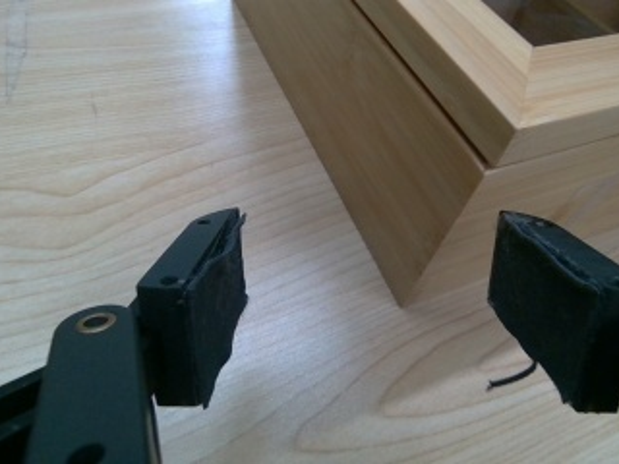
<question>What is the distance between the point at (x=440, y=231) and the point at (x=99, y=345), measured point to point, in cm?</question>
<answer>9.0</answer>
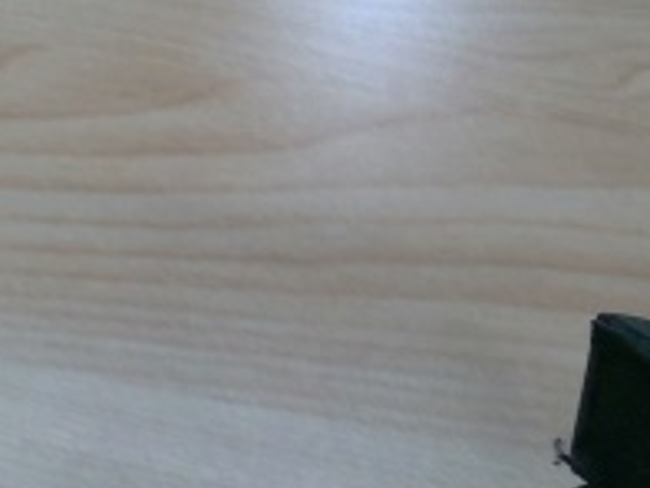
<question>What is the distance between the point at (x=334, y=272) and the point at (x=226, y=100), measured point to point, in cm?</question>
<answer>5.3</answer>
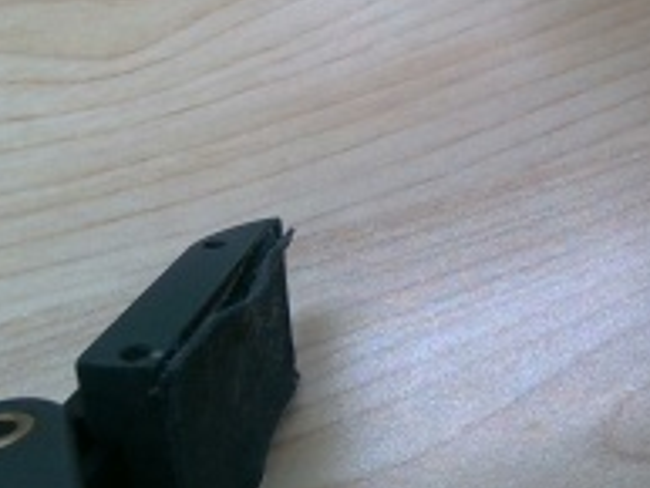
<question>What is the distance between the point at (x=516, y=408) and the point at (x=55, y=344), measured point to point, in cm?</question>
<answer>6.9</answer>
